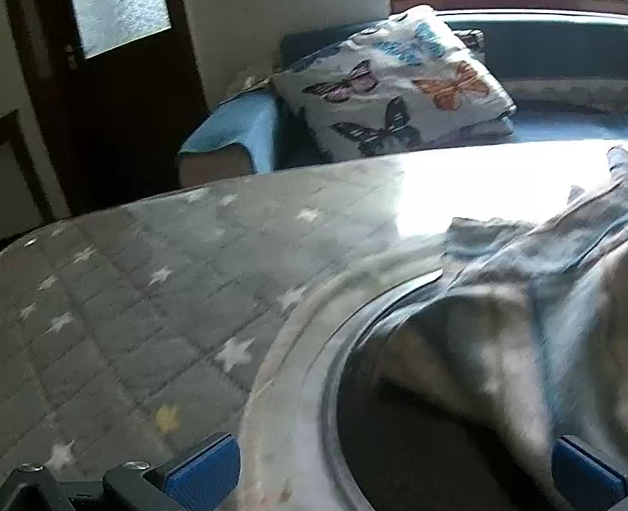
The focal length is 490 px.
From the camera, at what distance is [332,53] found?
4.960 feet

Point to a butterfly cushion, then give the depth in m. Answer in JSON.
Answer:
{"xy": [394, 85], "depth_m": 1.408}

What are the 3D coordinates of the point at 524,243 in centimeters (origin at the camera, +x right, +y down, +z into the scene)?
(12.2, -0.9, 26.5)

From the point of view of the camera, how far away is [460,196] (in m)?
0.420

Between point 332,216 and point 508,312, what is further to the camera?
point 332,216

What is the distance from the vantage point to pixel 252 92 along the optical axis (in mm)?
1564

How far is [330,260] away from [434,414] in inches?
6.55

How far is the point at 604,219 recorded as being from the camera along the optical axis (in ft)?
0.817

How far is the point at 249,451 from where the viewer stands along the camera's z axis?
0.232m

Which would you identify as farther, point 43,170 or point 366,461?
point 43,170

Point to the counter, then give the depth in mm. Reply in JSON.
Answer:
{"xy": [87, 320], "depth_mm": 380}

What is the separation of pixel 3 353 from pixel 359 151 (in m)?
1.160

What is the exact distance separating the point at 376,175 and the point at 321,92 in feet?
3.460

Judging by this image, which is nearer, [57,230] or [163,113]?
[57,230]

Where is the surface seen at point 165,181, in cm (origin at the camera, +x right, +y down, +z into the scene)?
(-71.5, -36.5, 225.2)

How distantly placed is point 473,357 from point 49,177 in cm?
245.6

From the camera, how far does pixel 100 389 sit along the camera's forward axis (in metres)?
0.301

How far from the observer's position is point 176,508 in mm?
79

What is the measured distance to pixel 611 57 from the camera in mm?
1535
